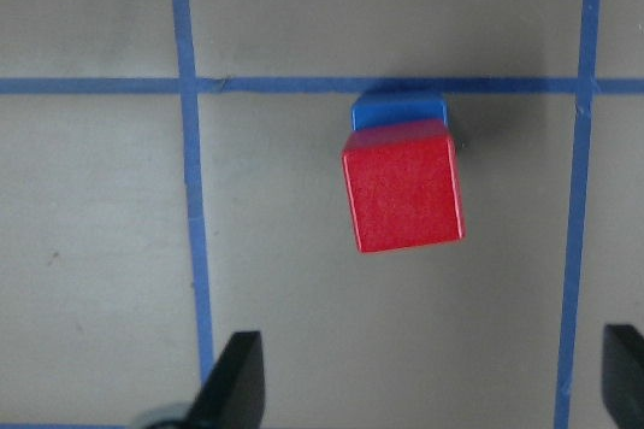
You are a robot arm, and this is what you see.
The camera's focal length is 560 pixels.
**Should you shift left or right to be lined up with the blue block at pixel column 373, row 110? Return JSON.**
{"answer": "left"}

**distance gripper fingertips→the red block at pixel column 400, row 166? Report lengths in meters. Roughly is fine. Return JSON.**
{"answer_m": 0.10}

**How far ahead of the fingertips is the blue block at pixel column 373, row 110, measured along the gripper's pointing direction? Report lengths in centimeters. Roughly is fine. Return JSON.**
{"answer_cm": 14}

